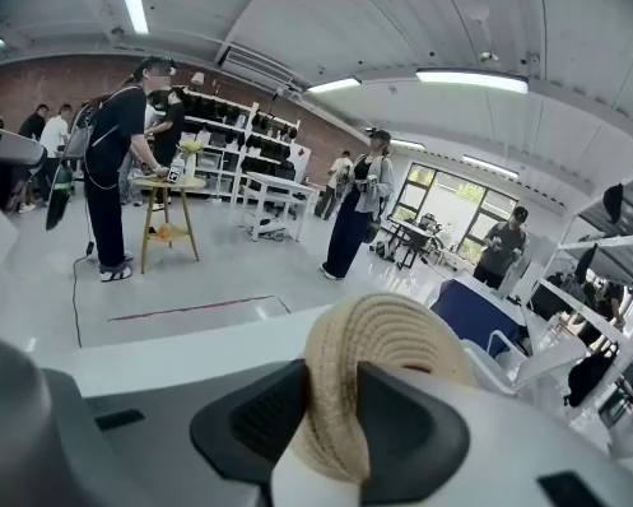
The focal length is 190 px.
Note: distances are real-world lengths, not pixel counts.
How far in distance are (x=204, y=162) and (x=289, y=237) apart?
7.389 ft

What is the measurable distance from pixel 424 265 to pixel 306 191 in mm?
3099

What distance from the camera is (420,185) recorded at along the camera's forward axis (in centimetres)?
523.9

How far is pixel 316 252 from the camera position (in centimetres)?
266.1

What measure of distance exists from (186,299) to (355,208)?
5.251 ft

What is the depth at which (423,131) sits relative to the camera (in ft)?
11.382

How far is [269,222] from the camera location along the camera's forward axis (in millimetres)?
2667

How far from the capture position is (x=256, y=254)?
212.5cm

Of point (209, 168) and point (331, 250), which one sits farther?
point (209, 168)

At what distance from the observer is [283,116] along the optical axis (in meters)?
3.925

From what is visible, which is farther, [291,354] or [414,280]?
[414,280]

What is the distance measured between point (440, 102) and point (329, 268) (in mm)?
3234

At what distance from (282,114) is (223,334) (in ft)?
16.219

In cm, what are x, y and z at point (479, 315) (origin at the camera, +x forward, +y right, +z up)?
(112.4, 124.1, -45.7)

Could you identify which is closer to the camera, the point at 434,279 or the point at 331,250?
the point at 331,250

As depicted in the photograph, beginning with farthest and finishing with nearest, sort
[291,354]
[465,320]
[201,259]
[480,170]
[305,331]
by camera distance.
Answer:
[480,170] → [201,259] → [465,320] → [305,331] → [291,354]

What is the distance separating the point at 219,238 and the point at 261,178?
0.873 m

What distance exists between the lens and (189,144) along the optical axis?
4.086 feet

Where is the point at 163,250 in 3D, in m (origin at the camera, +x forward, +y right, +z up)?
(1.631, -1.494, 0.053)

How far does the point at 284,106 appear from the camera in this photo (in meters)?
3.826

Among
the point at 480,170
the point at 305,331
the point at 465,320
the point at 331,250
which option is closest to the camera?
the point at 305,331

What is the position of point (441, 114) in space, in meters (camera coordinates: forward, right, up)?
(2.643, 2.166, 2.567)

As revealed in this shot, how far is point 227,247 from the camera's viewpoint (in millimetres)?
2058
